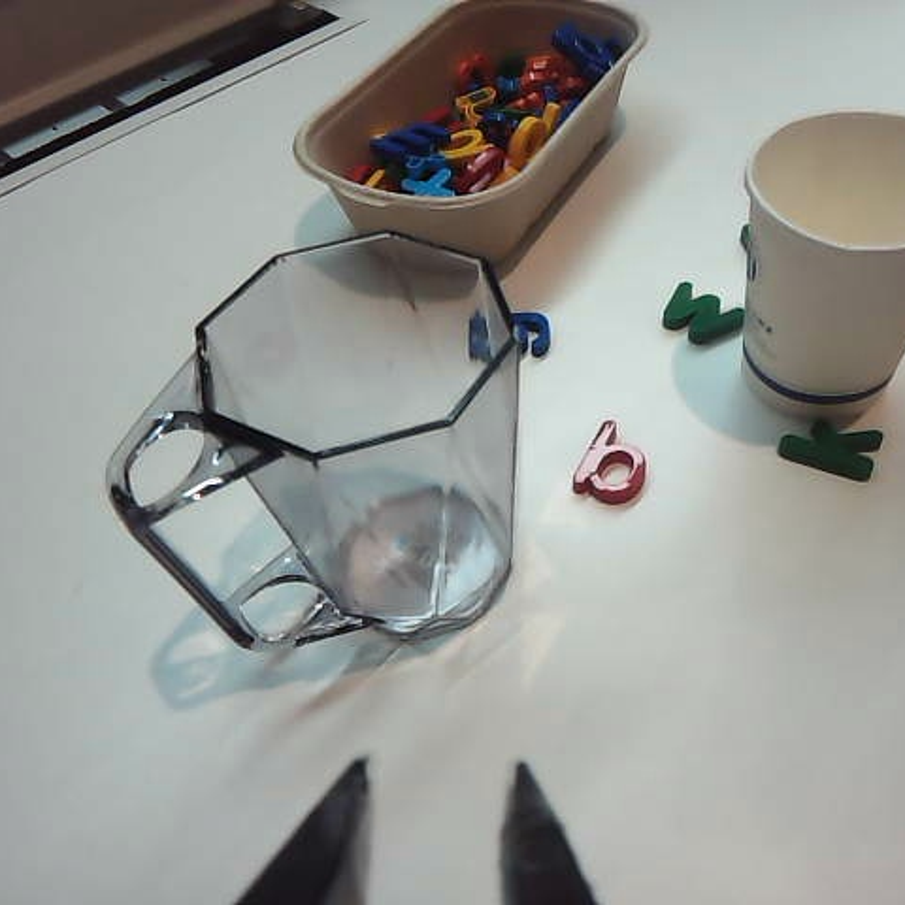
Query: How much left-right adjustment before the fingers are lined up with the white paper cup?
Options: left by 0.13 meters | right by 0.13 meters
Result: right by 0.13 meters
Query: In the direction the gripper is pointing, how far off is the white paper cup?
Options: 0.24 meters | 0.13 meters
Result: 0.24 meters
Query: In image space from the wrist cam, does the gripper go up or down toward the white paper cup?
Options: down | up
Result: up
